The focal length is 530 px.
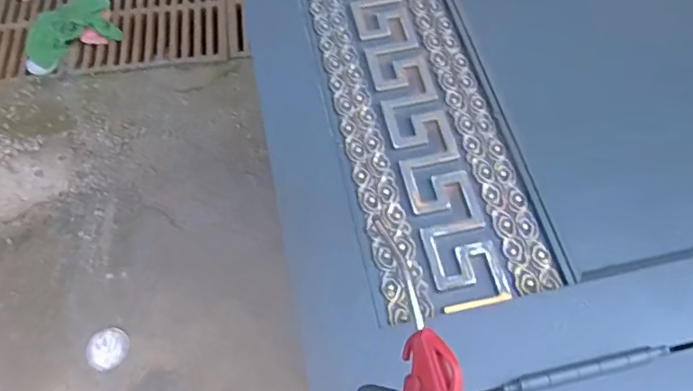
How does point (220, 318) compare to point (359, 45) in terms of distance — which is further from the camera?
point (220, 318)

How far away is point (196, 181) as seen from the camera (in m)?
1.760

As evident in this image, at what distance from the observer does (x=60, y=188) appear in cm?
175.3

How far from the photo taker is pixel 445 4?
987 millimetres

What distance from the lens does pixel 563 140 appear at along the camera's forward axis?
1.077 metres

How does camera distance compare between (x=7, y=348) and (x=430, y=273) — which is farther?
(x=7, y=348)

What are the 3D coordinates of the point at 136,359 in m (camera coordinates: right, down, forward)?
(-0.588, 0.459, 1.488)

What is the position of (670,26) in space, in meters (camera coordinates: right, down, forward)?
(0.653, -0.340, 1.073)

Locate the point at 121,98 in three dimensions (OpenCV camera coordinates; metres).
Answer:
(-0.837, -0.359, 1.975)

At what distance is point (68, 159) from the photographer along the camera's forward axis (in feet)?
5.902

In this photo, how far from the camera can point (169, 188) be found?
5.749 ft

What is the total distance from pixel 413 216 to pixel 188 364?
3.225 ft

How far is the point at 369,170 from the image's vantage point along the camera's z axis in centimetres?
81.4

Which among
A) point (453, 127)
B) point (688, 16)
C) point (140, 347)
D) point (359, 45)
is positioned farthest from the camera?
point (140, 347)

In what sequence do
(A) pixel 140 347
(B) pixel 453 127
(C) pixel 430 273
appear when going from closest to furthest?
1. (C) pixel 430 273
2. (B) pixel 453 127
3. (A) pixel 140 347

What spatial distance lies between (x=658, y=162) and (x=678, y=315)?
1.378ft

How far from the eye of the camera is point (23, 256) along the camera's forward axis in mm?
1645

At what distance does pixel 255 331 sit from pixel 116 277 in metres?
0.473

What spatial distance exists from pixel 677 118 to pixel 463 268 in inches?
22.87

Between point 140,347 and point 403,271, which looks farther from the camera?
point 140,347

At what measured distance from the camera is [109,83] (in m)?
1.994

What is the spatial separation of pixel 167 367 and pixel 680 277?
127.0cm

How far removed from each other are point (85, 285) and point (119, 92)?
0.761 meters
